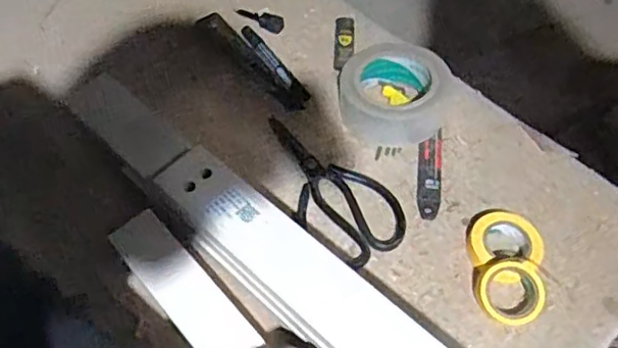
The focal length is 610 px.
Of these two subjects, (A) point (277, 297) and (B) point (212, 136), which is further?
(B) point (212, 136)

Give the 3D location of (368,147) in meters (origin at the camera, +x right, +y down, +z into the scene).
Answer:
(0.063, -0.029, 0.656)

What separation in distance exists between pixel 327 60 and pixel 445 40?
1.366m

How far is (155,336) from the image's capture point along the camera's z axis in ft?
1.715

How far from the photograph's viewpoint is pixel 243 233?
0.530 meters

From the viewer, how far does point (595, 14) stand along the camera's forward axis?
7.157 feet

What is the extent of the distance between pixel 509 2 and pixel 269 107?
60.33 inches

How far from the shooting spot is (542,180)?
2.094 feet

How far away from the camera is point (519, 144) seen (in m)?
0.664

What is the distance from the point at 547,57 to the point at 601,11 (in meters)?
0.444

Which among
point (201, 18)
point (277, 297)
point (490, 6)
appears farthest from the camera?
point (490, 6)

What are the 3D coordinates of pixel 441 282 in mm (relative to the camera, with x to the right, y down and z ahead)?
(121, 100, 575)

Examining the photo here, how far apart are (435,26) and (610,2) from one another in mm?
651

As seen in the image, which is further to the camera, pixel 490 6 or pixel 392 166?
pixel 490 6

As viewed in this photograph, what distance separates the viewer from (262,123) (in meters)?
0.662

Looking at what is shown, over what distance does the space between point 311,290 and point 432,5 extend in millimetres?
1701

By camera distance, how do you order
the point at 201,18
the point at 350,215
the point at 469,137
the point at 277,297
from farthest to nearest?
the point at 201,18, the point at 469,137, the point at 350,215, the point at 277,297

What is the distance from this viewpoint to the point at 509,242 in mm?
595

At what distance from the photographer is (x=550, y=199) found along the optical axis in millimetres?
627

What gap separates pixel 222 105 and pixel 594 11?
6.297 feet

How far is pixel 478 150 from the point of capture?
66.3cm

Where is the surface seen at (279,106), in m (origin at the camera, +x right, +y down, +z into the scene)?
(-0.033, -0.075, 0.674)
